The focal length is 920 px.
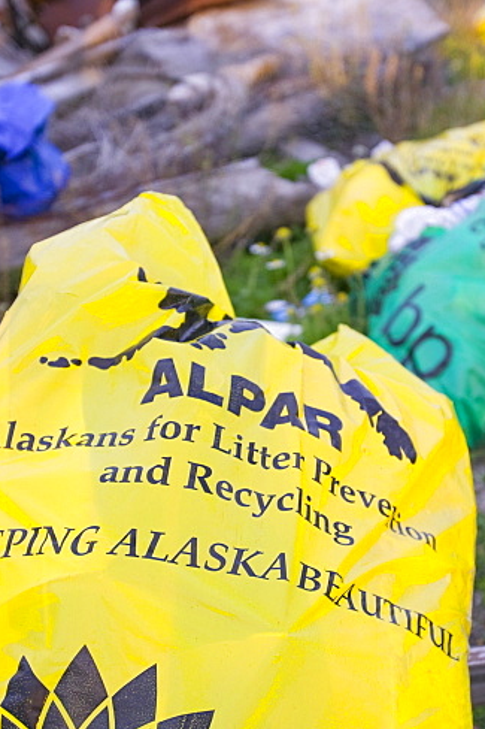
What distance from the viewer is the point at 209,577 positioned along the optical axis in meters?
1.28

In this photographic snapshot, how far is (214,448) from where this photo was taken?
4.77ft

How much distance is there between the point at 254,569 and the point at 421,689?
294mm

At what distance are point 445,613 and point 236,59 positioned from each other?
389 cm

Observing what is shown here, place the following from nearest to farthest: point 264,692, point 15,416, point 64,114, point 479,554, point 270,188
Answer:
point 264,692 < point 15,416 < point 479,554 < point 270,188 < point 64,114

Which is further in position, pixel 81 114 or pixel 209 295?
pixel 81 114

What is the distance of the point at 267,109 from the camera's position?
4466mm

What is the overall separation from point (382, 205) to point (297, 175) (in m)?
1.04

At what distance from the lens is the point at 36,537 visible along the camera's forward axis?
4.36 ft

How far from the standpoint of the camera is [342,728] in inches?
46.5

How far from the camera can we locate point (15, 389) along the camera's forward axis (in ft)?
5.16

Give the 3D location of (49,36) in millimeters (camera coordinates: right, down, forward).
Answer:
(-1177, -2006, 5749)

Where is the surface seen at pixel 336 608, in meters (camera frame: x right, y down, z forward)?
(0.13, 0.35, 1.30)

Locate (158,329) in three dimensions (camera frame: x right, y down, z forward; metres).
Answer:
(-0.15, -0.06, 1.63)

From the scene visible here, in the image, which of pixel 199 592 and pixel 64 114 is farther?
pixel 64 114

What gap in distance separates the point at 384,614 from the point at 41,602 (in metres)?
0.49

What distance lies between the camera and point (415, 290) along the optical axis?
106 inches

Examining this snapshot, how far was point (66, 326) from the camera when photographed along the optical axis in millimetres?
1596

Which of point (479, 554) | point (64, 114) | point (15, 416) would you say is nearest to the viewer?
point (15, 416)

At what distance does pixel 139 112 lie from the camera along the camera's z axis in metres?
4.32

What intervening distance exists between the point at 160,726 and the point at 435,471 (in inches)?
28.3

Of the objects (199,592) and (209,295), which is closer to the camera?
(199,592)

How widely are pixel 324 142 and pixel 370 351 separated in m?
2.87
